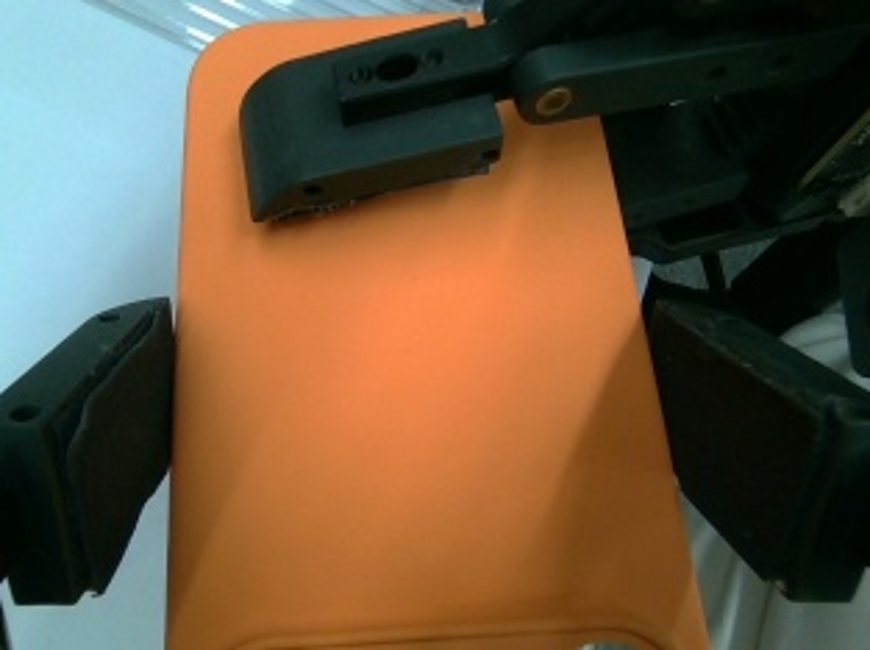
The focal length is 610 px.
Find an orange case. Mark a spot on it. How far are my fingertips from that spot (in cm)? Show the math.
Where the fingertips would meet: pixel (424, 373), depth ≈ 11.4 cm
Orange case: pixel (426, 520), depth ≈ 8.2 cm
Forward = object depth − fingertip depth = 8.2 − 11.4 = -3.2 cm
Right of the fingertips ≈ -0.2 cm
Down from the fingertips ≈ 1.8 cm
Straight-line distance = √(forward² + right² + down²) = √((-3.2)² + (-0.2)² + 1.8²) = 3.7 cm
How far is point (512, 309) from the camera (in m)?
0.088
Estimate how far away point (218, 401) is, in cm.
8.6
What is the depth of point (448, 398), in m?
0.086
